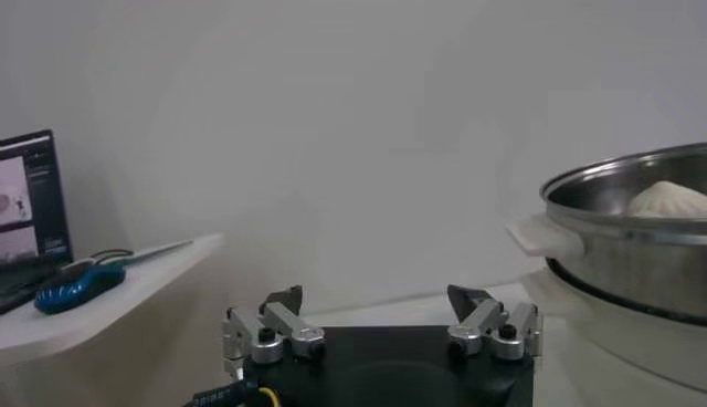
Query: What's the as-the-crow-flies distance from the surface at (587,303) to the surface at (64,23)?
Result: approx. 0.968 meters
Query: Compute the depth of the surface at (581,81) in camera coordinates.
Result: approx. 0.598 meters
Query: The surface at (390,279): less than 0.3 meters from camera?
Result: no
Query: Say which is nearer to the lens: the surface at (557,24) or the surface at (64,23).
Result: the surface at (557,24)
